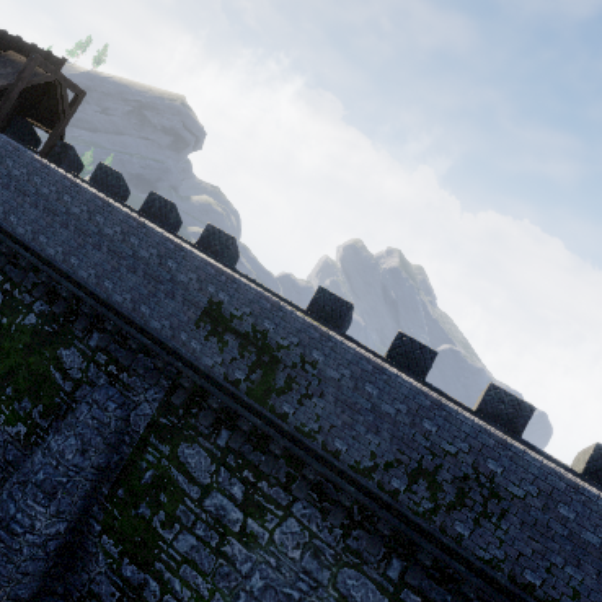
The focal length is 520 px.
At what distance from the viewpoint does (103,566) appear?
14.7 metres

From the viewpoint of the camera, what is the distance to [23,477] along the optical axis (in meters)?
14.2

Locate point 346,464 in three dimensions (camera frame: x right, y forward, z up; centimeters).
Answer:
(102, 1291, -370)

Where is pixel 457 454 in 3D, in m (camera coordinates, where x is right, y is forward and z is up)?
(3.41, 12.34, -3.27)

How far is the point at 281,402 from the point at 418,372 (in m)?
5.36

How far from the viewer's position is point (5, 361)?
1632 centimetres

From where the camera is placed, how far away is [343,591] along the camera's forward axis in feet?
43.0

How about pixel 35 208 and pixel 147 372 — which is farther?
pixel 35 208

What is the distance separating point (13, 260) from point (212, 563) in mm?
11091

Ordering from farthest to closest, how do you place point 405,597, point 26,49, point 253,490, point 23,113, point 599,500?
point 23,113 → point 26,49 → point 253,490 → point 405,597 → point 599,500

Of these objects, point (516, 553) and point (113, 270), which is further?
point (113, 270)

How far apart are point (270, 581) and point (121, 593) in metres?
4.10

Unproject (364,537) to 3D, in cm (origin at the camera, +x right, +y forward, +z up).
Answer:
(142, 1312, -537)

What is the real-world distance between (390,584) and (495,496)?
3.16 metres

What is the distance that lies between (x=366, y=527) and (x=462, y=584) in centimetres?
222

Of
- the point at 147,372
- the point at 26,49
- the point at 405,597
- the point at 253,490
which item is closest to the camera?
the point at 405,597

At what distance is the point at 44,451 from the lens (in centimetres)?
1448

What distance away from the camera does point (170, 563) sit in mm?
14205

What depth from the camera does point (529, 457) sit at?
472 inches

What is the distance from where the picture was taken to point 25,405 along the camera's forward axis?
52.2 ft

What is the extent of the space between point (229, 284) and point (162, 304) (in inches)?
81.4

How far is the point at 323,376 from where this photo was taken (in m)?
13.3

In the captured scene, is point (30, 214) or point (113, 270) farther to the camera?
point (30, 214)
